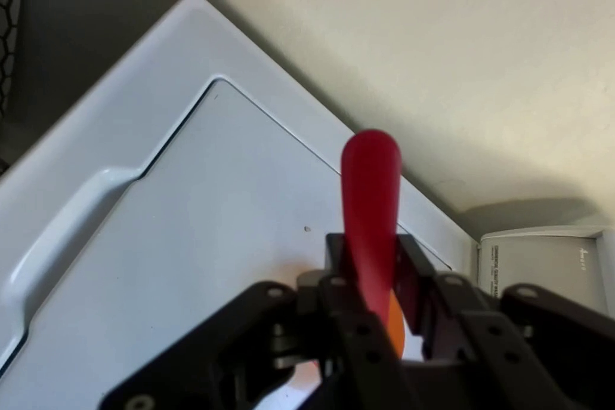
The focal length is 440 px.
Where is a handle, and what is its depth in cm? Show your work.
Pixel: (371, 191)
Opposite edges: (345, 227), (395, 227)
Size in the image = 395 - 345 = 50 px
Real size ≈ 1.8 cm
Distance = focal length × real size / size in the image = 440 × 1.8 / 50 = 15.8 cm
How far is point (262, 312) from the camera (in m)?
0.111
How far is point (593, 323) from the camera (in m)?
0.107
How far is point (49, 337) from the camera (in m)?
0.310
